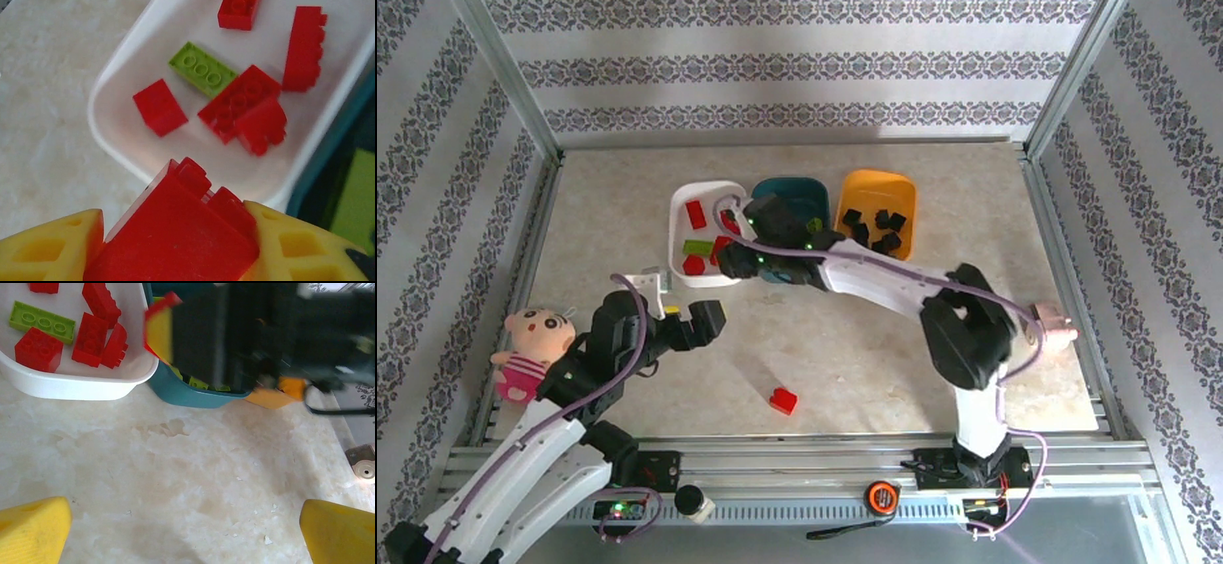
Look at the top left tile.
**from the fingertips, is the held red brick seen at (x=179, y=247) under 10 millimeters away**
no

